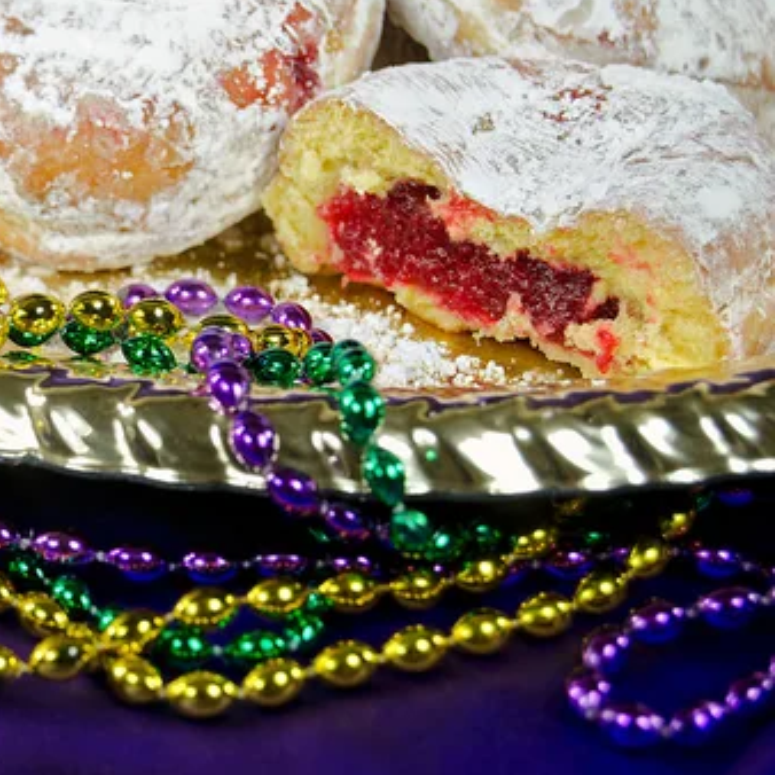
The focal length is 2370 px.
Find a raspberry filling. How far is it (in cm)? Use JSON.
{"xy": [459, 264], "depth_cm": 43.6}
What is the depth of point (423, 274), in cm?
44.3
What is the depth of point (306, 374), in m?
0.38
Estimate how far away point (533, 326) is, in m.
0.43
